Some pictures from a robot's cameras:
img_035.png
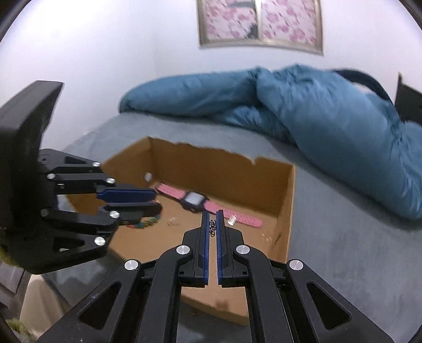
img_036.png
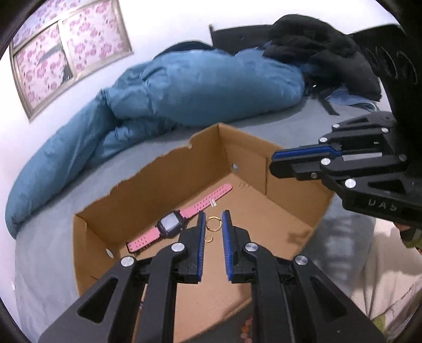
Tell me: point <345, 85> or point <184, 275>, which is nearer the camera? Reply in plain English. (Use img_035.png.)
Point <184, 275> is in front.
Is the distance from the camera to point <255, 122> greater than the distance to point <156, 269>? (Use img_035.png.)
Yes
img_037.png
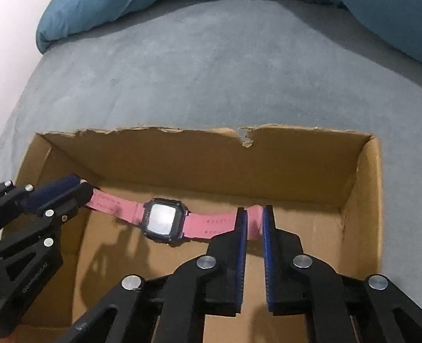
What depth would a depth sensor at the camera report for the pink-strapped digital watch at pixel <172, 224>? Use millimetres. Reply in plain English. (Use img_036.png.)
The camera is 250mm from the pink-strapped digital watch at pixel <172, 224>.
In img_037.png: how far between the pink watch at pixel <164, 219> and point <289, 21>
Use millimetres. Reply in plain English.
approx 324mm
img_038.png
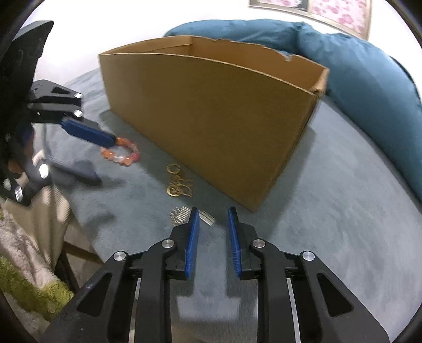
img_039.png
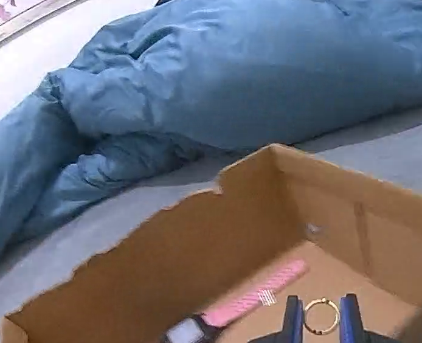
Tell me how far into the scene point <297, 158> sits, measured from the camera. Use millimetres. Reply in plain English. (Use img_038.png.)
Estimated at 187mm.
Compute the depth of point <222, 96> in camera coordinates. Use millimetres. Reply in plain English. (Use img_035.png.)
618mm from the camera.
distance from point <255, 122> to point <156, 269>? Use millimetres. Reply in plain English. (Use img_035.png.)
It comes to 606mm.
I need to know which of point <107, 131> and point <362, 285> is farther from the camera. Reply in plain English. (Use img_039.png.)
Point <107, 131> sits farther back.
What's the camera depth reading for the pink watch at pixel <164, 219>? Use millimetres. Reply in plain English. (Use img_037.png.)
About 217mm from the camera.
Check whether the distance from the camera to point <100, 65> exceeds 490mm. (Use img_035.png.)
Yes
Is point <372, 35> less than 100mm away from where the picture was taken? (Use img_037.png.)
No
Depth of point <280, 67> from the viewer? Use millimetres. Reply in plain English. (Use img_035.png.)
About 1379mm.
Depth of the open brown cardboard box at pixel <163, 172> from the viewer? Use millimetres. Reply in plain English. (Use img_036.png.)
Close to 249mm.
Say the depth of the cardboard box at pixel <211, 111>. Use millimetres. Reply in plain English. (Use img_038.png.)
91mm, roughly.
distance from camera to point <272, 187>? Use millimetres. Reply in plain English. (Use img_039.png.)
Close to 345mm.
